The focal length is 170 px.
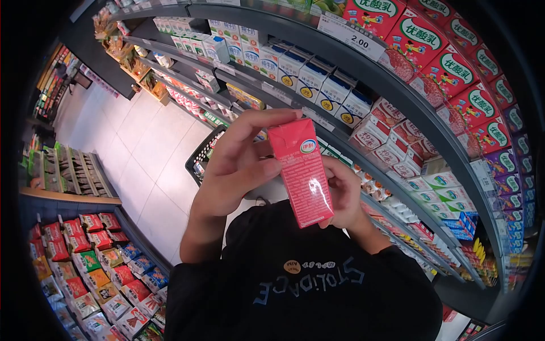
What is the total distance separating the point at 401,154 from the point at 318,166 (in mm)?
317

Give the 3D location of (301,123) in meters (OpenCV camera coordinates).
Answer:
(0.013, -0.045, 0.144)

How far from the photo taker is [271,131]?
144 millimetres

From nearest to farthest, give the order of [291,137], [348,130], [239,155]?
[291,137] → [239,155] → [348,130]

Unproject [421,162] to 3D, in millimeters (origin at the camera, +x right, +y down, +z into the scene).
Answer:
(355, -36, 353)

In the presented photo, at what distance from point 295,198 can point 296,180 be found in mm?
18

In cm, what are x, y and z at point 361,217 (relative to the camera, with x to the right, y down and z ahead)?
(12.2, 6.7, 25.7)

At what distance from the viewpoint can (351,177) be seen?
219 mm

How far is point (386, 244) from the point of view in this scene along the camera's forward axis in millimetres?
325

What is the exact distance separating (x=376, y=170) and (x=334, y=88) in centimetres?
26.8

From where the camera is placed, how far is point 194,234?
23.0 cm

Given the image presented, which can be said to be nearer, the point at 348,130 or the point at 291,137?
the point at 291,137

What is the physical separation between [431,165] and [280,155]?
15.58 inches

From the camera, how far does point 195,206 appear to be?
7.61 inches

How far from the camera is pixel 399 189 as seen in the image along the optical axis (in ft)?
1.540

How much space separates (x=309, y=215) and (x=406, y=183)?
1.298ft

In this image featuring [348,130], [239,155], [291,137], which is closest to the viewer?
[291,137]

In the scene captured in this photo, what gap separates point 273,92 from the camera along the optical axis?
44.4cm

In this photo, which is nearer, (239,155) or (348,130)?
(239,155)

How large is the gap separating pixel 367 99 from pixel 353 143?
5.04 inches

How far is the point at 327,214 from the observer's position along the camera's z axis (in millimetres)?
178

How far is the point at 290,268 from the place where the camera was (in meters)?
0.229
